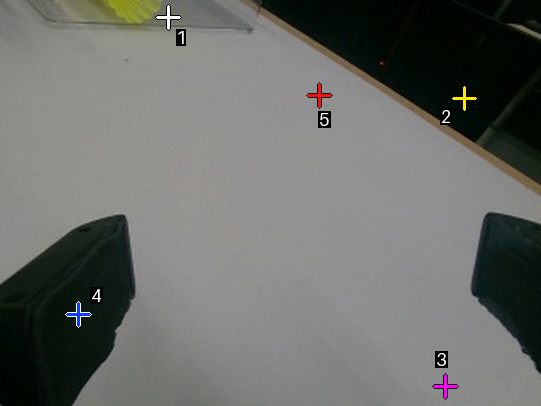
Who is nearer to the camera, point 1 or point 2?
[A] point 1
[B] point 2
[A] point 1
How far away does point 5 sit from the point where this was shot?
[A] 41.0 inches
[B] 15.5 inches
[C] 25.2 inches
[B] 15.5 inches
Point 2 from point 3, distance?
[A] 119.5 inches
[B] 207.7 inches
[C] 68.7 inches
[C] 68.7 inches
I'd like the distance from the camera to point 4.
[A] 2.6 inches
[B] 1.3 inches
[A] 2.6 inches
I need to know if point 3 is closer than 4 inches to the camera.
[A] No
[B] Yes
[A] No
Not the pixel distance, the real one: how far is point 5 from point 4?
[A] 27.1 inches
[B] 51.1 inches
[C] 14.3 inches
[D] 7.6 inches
[C] 14.3 inches
